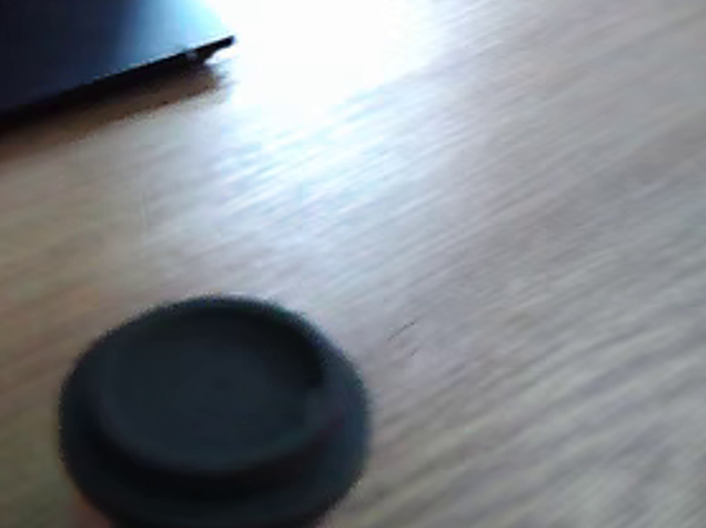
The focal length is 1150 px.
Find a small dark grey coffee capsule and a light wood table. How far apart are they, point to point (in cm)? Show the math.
Small dark grey coffee capsule: at (214, 458), depth ≈ 12.2 cm
Light wood table: at (679, 277), depth ≈ 21.0 cm
Difference across the image ≈ 8.9 cm
Depth difference = 21.0 - 12.2 = 8.8 cm
Straight-line distance = √(difference across the image² + depth difference²) = √(8.9² + 8.8²) = 12.5 cm
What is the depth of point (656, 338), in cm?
19.9
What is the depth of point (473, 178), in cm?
22.9
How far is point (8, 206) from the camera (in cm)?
21.6
